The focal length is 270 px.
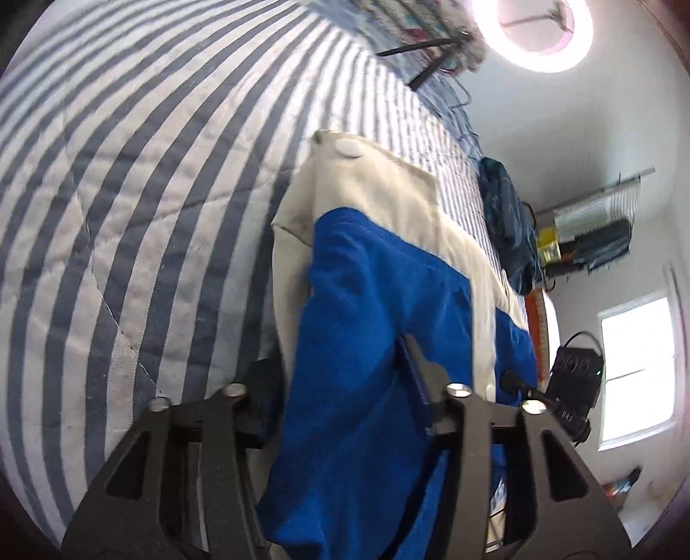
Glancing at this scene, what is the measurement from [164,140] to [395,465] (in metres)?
0.202

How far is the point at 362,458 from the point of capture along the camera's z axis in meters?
0.094

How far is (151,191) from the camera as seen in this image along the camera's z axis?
9.9 cm

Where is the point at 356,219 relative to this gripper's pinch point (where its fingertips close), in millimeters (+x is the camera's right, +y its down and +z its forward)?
(6, -62, 0)

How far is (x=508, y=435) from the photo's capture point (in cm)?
6.2

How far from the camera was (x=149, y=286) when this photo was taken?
9.3 cm

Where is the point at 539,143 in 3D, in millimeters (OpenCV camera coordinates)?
(1538, -1042, 1504)

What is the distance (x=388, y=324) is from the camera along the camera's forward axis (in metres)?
0.119

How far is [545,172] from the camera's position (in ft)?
5.694

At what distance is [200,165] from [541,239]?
275.3cm

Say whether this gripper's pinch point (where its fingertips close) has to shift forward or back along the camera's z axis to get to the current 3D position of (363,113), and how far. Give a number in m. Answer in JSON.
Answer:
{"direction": "forward", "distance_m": 0.140}

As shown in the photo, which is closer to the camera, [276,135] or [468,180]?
[276,135]

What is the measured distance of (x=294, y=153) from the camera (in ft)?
0.573

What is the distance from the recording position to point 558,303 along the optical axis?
8.681 feet

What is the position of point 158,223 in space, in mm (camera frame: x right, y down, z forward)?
(-88, -24, 101)

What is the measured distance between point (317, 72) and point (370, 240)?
0.777 feet

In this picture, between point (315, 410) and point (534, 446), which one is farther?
point (315, 410)

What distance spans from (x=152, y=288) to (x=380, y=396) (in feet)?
0.355

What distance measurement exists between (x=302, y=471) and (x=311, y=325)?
0.059 meters

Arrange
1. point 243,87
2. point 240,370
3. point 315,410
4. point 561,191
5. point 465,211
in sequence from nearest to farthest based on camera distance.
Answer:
point 315,410
point 240,370
point 243,87
point 465,211
point 561,191

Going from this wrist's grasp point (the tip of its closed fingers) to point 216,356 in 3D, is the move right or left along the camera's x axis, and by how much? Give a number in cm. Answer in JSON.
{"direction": "left", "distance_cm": 5.9}

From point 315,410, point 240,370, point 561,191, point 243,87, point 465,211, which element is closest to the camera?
point 315,410

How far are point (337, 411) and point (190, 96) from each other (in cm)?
19.3

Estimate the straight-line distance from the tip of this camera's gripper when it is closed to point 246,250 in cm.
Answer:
7.0

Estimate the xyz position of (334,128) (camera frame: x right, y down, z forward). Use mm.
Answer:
(-10, -135, 221)

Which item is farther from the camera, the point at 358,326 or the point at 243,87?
the point at 243,87

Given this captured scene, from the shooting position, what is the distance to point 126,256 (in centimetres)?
8.7
